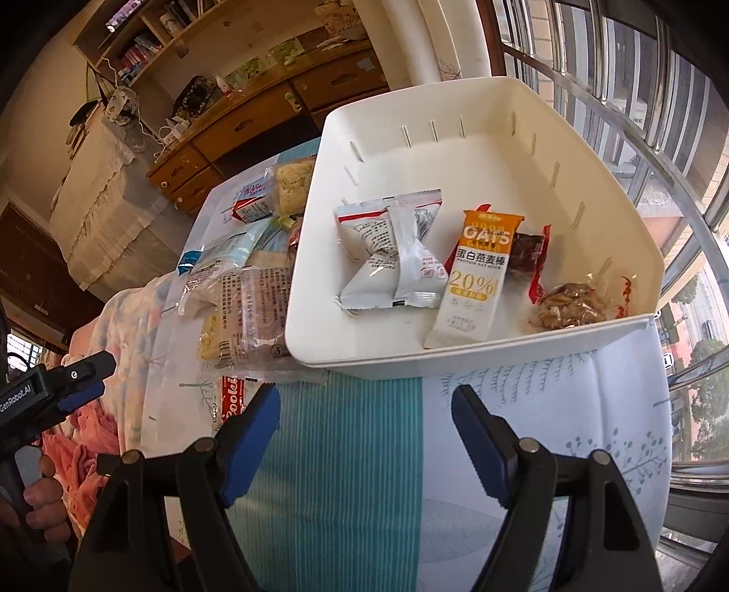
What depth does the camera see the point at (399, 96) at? Approximately 26.2 cm.
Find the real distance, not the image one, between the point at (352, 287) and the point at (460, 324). About 8.8 cm apart.
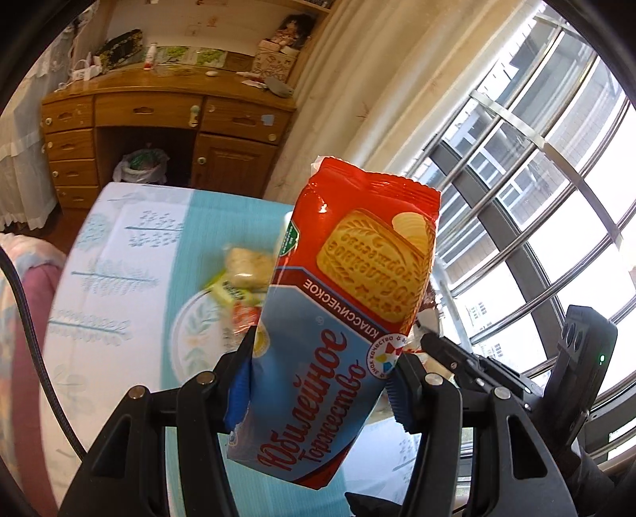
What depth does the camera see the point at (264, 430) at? Approximately 8.8 cm.
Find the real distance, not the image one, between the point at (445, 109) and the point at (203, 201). About 49.2 cm apart.
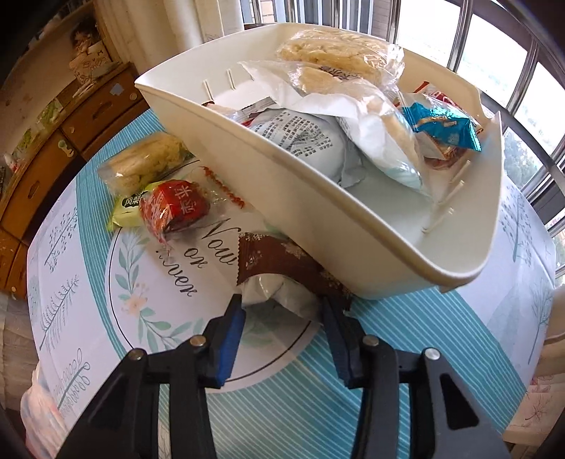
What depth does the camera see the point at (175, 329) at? Approximately 13.1 cm.
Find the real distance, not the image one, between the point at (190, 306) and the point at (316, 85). About 16.7 cm apart.
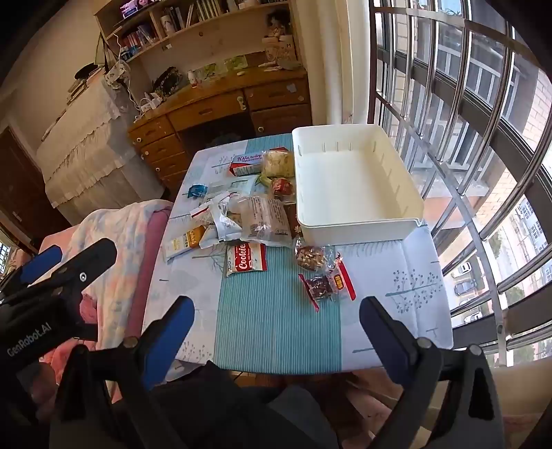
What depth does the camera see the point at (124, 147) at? Approximately 112.3 cm.
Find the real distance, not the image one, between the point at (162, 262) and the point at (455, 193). About 72.9 cm apart.
